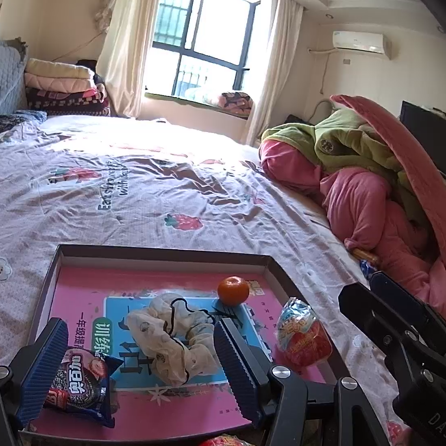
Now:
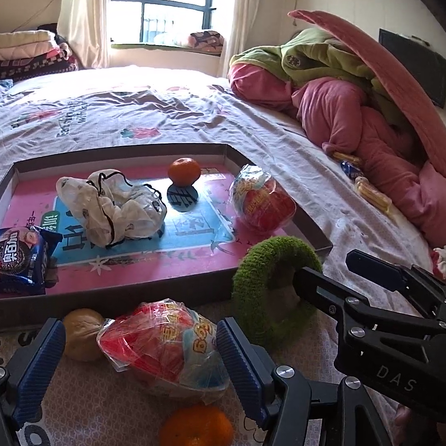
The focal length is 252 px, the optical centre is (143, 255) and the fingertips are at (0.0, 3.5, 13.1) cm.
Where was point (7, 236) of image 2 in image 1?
[69, 357]
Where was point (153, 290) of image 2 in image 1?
[216, 435]
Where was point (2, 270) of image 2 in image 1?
[71, 402]
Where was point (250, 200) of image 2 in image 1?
[295, 341]
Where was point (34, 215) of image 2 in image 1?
[84, 318]
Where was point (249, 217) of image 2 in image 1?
[291, 354]
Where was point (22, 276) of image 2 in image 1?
[90, 409]
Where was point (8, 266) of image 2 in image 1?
[77, 399]
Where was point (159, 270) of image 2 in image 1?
[213, 405]
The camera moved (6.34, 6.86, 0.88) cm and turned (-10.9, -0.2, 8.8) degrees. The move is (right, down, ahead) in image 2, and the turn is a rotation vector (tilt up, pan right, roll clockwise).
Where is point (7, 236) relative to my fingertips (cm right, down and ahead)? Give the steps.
Same point in image 1: (69, 357)
Lens distortion: too large to triangulate
Estimated depth: about 18.4 cm
Right of the camera: about -11.1 cm
Down from the camera: about -1.6 cm
From the fingertips = (right, down, depth) - fingertips = (-11.1, -1.6, 18.4) - (0.0, 3.5, 13.1) = (-11.1, -5.1, 5.3) cm
Would the fingertips close on that exact spot? no
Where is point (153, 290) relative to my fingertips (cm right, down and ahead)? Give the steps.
Same point in image 1: (216, 435)
Lens distortion: too large to triangulate
Estimated depth: about 15.3 cm
Right of the camera = (x - centre x) * depth / focal length = (153 - 143) * 15.3 / 252 = 0.6 cm
Down from the camera = (y - centre y) * depth / focal length = (290 - 255) * 15.3 / 252 = 2.1 cm
From the fingertips = (right, down, depth) - fingertips = (0.6, 2.1, 15.3) - (0.0, 3.5, 13.1) = (0.6, -1.4, 2.2) cm
Would the fingertips close on that exact spot? no
